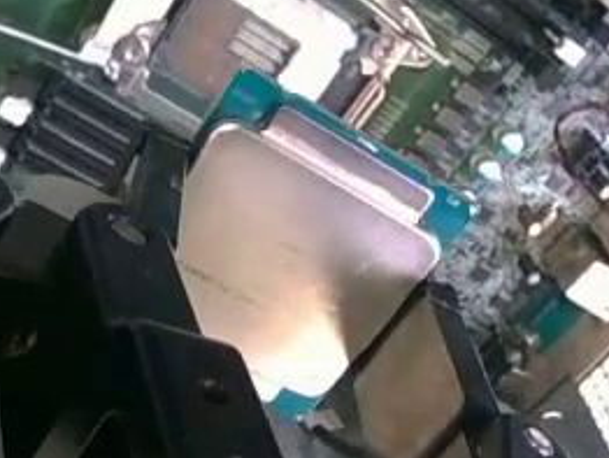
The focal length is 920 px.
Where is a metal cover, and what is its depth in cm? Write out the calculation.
Location: (298, 266)
Opposite edges: (187, 182), (374, 339)
Apparent span = sqrt((374 - 187)**2 + (339 - 182)**2) = 244 px
True span ~ 4.0 cm
Distance = focal length * true span / apparent span = 920 * 4.0 / 244 = 15.1 cm
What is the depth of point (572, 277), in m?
0.331
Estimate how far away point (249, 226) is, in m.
0.140
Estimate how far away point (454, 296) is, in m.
0.150
